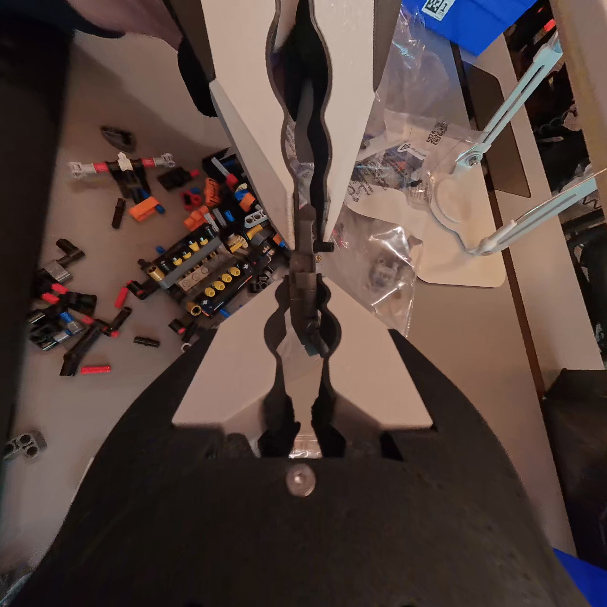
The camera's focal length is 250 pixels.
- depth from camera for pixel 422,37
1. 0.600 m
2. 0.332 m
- 2.
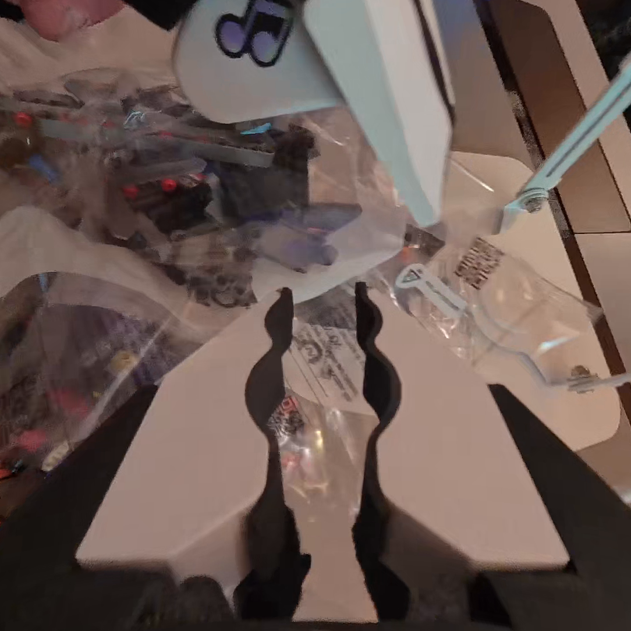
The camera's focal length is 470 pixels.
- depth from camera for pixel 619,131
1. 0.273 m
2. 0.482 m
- 2.
